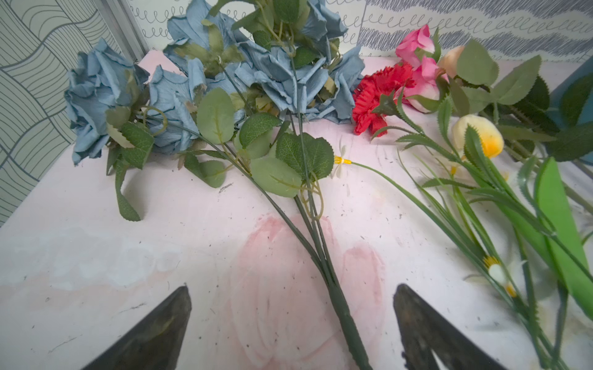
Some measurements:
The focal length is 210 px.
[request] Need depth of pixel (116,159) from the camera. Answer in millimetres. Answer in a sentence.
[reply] From the viewpoint of this photo, pixel (116,159) is 179 mm away.
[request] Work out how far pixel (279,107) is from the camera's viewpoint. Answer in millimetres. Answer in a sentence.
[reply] Relative to the camera, pixel (279,107) sits at a depth of 186 mm.
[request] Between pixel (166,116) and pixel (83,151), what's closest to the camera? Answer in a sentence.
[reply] From the camera's viewpoint, the closer of pixel (166,116) and pixel (83,151) is pixel (83,151).
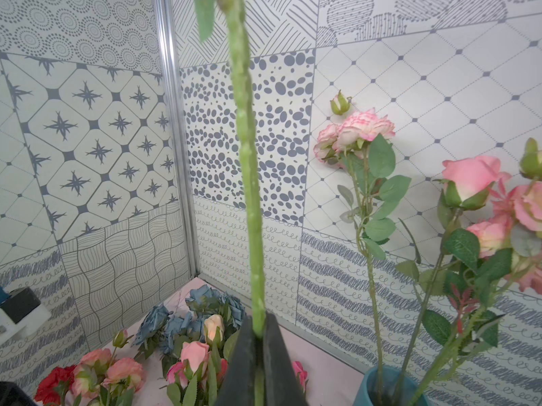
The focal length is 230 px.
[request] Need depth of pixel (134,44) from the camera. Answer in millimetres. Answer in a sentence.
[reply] From the viewpoint of this photo, pixel (134,44) is 507 mm away.
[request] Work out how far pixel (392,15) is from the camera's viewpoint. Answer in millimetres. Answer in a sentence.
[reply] Relative to the camera, pixel (392,15) sits at a depth of 348 mm.
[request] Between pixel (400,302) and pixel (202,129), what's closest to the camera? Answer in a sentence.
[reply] From the camera's viewpoint, the closer of pixel (400,302) and pixel (202,129) is pixel (400,302).
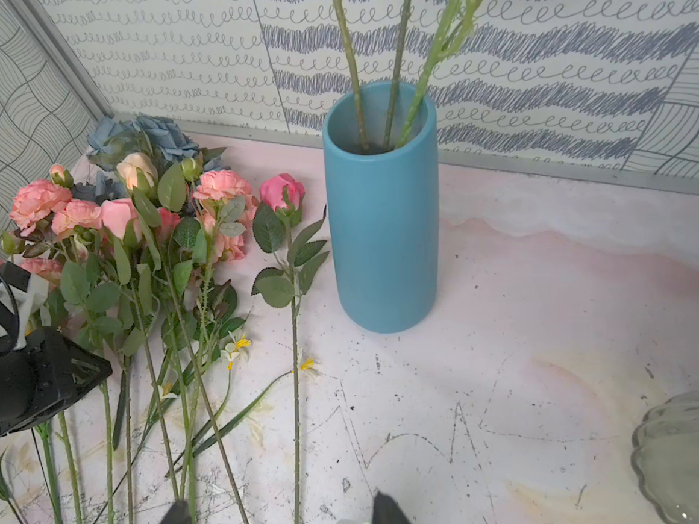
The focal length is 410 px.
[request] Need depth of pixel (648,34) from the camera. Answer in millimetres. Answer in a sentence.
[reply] From the viewpoint of this photo, pixel (648,34) is 408 mm away.
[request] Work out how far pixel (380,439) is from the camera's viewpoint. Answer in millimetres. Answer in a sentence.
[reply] Relative to the camera, pixel (380,439) sits at a depth of 374 mm.
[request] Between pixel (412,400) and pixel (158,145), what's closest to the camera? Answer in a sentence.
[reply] From the camera's viewpoint, the closer of pixel (412,400) and pixel (158,145) is pixel (412,400).
